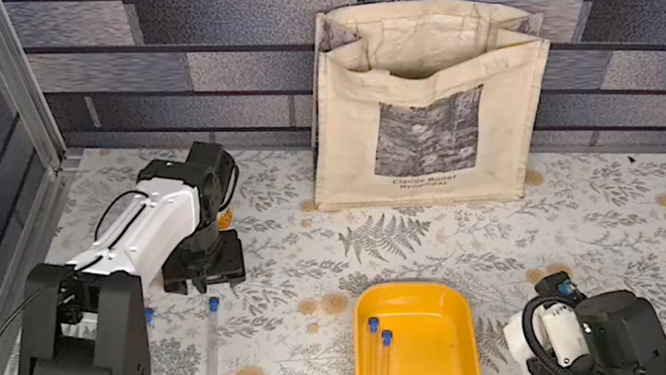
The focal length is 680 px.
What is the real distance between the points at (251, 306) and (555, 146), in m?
0.648
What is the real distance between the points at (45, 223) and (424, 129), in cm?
66.7
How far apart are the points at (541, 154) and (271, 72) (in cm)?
51.3
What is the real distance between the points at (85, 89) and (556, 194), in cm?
83.4
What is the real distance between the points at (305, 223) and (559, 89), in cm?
49.3
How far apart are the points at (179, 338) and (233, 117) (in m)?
0.426
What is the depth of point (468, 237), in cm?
111.8
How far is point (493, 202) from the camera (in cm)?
116.4
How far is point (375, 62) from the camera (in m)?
1.066
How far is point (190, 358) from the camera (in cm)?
97.9
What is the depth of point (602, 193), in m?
1.180
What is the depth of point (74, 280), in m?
0.574
